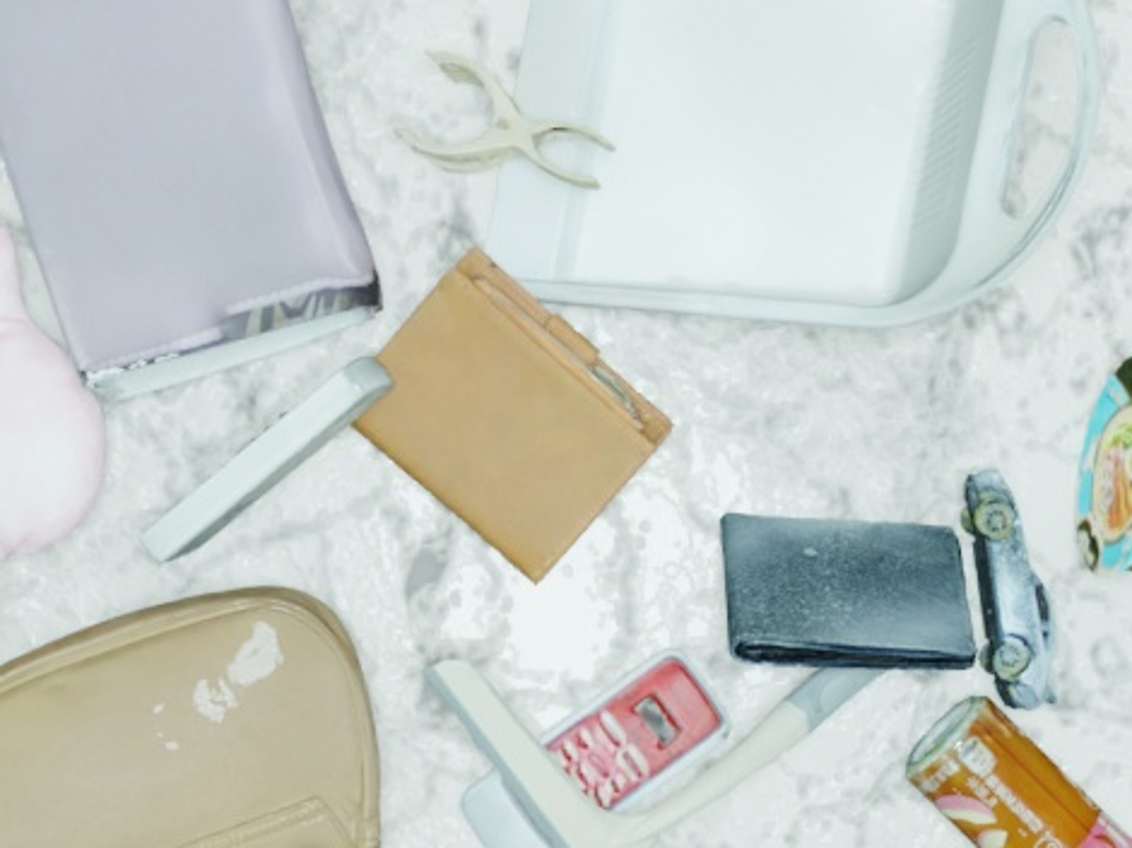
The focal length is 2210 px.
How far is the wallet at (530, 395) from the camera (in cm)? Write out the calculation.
Opposite edges: (402, 324), (609, 503)
Real size parallel to the image plane ≈ 13.2 cm
Apparent size = √((609 - 402)² + (503 - 324)²) = 274 px
Distance = focal length × real size / apparent size = 2210 × 13.2 / 274 = 106.5 cm
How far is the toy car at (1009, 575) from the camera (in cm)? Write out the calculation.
Opposite edges: (992, 470), (1026, 708)
Real size parallel to the image plane ≈ 11.9 cm
Apparent size = √((1026 - 992)² + (708 - 470)²) = 240 px
Distance = focal length × real size / apparent size = 2210 × 11.9 / 240 = 109.6 cm
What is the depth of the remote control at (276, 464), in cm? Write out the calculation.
Opposite edges: (149, 557), (382, 366)
Real size parallel to the image plane ≈ 14.1 cm
Apparent size = √((382 - 149)² + (557 - 366)²) = 301 px
Distance = focal length × real size / apparent size = 2210 × 14.1 / 301 = 103.5 cm
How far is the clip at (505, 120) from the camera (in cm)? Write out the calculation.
Opposite edges: (431, 59), (615, 147)
Real size parallel to the image plane ≈ 9.7 cm
Apparent size = √((615 - 431)² + (147 - 59)²) = 204 px
Distance = focal length × real size / apparent size = 2210 × 9.7 / 204 = 105.1 cm
